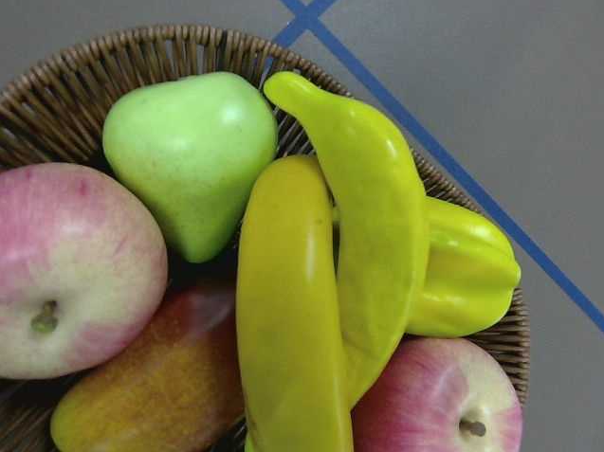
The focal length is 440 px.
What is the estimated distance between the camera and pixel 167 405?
174 millimetres

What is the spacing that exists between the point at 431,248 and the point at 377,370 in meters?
0.063

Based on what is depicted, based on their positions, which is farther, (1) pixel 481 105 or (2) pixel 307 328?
(1) pixel 481 105

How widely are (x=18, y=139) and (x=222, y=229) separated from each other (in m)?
0.101

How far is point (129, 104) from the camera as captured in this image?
0.601ft

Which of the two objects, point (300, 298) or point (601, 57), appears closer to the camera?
point (300, 298)

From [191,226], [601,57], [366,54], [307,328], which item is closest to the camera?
[307,328]

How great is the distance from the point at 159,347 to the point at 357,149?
11.1 cm

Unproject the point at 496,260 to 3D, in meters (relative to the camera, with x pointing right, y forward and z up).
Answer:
(0.091, 0.204, -0.016)

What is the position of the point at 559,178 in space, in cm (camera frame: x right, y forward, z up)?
(19.2, 32.5, 3.5)

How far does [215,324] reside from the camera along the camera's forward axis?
181mm

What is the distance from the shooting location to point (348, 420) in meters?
0.142

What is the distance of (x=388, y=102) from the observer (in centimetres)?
28.7

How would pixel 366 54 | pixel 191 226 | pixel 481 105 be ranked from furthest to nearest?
pixel 481 105 > pixel 366 54 > pixel 191 226

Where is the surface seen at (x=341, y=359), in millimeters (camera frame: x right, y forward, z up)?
(13, 145, -44)

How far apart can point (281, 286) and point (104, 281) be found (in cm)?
6.4

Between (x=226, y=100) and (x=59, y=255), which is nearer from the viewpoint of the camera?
(x=59, y=255)

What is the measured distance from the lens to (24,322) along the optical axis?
5.94 inches

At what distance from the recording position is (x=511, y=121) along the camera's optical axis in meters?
0.316

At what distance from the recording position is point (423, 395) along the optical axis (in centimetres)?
18.8

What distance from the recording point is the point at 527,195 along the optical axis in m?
0.316

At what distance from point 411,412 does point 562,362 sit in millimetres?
195

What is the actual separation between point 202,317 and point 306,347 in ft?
0.192
